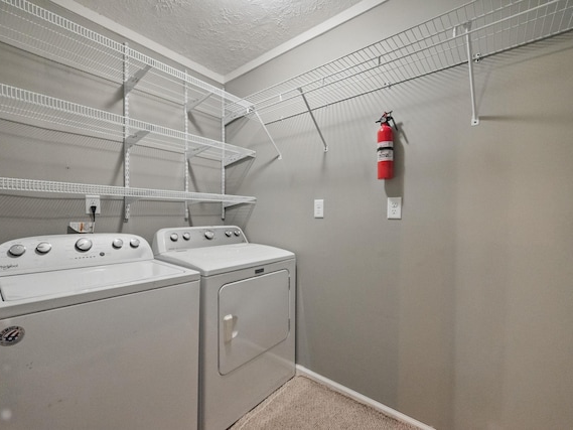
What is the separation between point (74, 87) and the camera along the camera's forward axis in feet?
5.30

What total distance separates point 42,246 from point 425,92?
2.11m

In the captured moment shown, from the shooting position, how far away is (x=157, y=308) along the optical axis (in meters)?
1.11

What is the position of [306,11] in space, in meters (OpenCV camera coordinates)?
(0.13, -1.34, 1.66)

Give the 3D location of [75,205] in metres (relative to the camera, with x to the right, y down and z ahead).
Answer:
(-1.34, -0.06, 1.63)

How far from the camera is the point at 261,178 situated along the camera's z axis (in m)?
2.16

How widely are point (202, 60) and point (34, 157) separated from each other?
4.72 ft

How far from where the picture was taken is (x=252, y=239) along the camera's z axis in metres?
2.24

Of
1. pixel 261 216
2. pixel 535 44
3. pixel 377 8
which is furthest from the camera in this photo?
pixel 261 216

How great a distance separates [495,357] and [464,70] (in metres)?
1.39

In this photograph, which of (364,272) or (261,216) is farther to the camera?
(261,216)

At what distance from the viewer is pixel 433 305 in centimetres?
134

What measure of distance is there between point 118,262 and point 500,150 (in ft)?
6.76

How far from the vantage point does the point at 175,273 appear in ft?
4.01

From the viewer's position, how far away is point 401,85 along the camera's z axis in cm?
143

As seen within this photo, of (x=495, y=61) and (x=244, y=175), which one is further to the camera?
(x=244, y=175)

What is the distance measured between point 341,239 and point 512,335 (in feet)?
3.10

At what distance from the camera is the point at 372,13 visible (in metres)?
1.53

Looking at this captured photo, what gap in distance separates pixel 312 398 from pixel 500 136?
1.83 metres

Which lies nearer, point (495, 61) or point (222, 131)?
point (495, 61)

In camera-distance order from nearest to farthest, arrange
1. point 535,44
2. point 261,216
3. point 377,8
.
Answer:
point 535,44 < point 377,8 < point 261,216

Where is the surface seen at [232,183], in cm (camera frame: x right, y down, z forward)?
(-52, -30, 243)

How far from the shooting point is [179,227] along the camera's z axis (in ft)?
7.02
